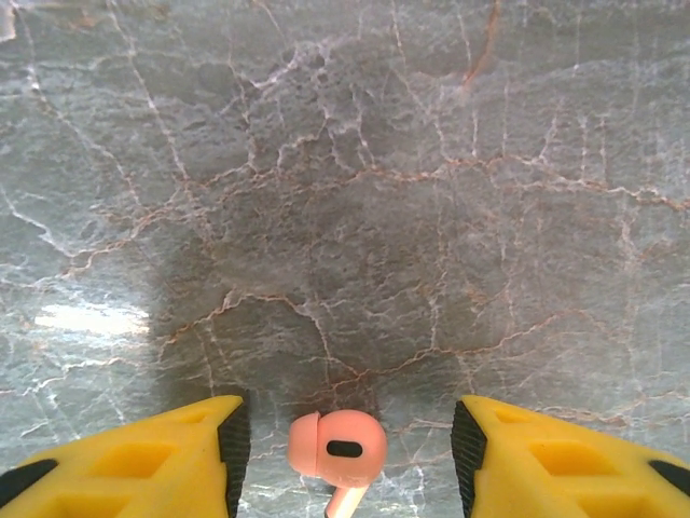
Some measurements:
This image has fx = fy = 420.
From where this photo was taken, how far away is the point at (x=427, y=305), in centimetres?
Looks like 8.9 centimetres.
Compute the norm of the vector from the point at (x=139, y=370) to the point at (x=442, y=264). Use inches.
Roughly 2.6 inches.
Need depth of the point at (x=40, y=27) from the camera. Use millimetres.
The depth is 68 millimetres.
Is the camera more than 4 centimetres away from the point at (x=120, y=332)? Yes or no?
Yes
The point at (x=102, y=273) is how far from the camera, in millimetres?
It's 81 millimetres away.
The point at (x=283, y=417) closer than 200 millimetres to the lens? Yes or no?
Yes
